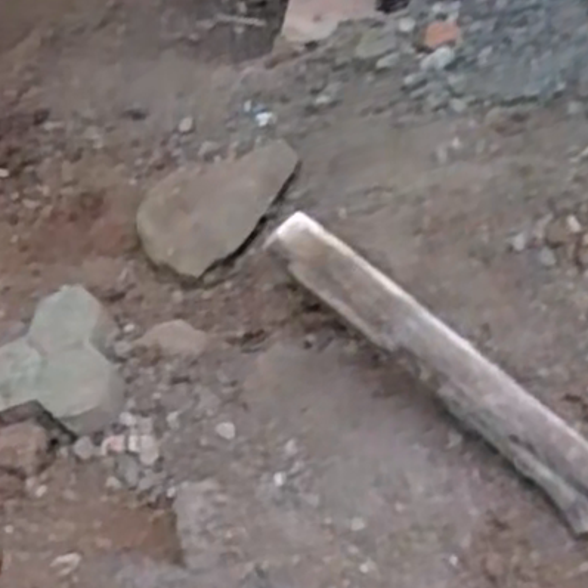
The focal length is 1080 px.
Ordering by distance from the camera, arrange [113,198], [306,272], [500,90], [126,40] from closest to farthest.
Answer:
[306,272]
[500,90]
[113,198]
[126,40]

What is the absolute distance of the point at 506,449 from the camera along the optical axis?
106.7 cm

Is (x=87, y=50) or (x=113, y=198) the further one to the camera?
(x=87, y=50)

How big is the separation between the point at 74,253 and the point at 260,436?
588 mm

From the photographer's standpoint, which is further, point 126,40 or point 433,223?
point 126,40

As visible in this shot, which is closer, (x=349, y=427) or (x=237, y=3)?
(x=349, y=427)

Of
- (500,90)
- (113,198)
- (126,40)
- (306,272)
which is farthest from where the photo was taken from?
(126,40)

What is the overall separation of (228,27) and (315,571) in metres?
1.15

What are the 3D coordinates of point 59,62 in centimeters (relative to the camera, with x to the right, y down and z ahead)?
(-43.0, -42.2, 200.6)

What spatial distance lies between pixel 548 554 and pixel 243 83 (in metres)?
0.95

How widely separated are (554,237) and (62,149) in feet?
3.02

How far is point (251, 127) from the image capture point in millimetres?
1647

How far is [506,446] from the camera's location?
1066mm

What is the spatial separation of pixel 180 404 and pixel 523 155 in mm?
519

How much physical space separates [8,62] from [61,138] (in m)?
0.41

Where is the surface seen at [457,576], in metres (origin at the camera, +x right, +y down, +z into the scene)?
(0.161, 0.280, 1.063)

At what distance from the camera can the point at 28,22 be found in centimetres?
226.5

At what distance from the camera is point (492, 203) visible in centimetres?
127.1

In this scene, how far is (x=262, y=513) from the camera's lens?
3.878 ft

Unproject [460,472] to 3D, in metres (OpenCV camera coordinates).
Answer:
(0.169, 0.182, 1.104)

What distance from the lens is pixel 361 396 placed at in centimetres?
119.6

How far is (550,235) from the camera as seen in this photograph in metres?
1.23

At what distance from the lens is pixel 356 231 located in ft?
4.24
